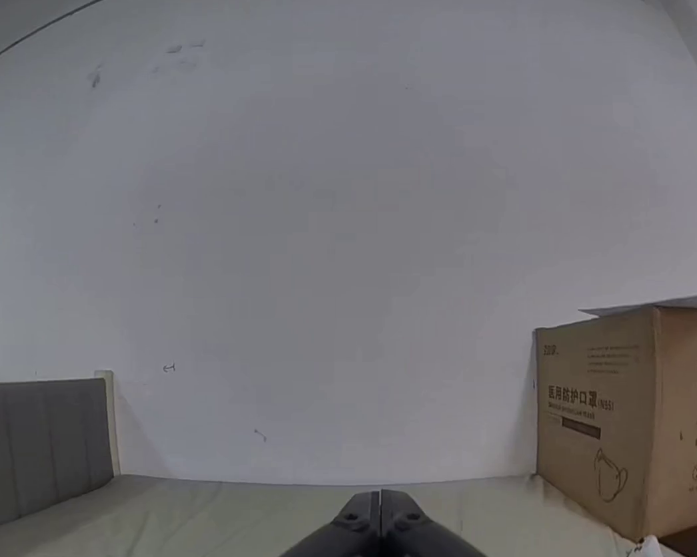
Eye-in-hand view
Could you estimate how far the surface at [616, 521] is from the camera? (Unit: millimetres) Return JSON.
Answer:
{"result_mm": 568}
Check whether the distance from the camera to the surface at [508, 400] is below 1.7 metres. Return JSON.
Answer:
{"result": true}
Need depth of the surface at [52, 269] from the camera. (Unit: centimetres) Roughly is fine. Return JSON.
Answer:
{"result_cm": 135}
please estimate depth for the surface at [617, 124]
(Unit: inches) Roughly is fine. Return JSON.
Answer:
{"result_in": 52}
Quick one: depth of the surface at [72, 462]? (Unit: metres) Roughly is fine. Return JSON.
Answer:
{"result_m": 0.89}
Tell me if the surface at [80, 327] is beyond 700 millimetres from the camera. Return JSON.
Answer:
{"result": true}
